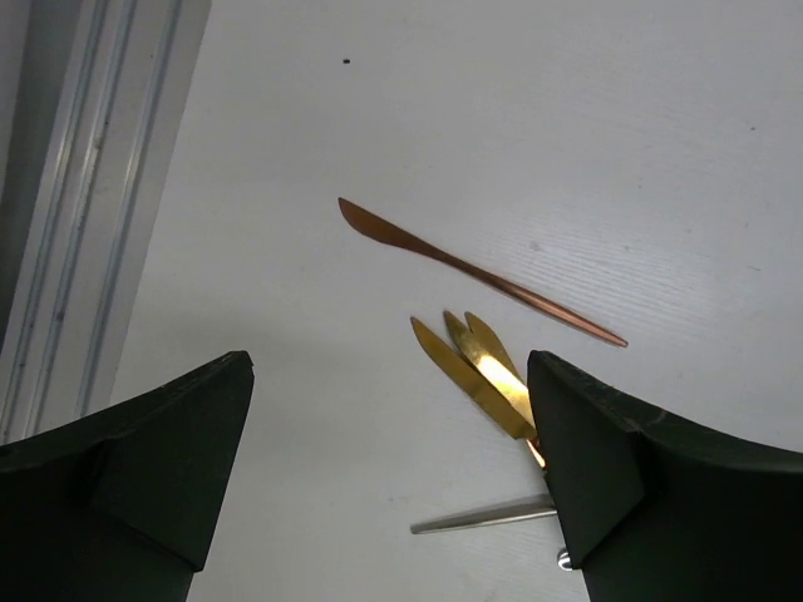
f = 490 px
How far to go forward till I'm level with the copper utensil at (369, 225)? I need it in cm. -> 16.4 cm
how far is the copper utensil at (369, 225) off the gripper centerline, left or right? I need it in cm. -> left: 1.7 cm
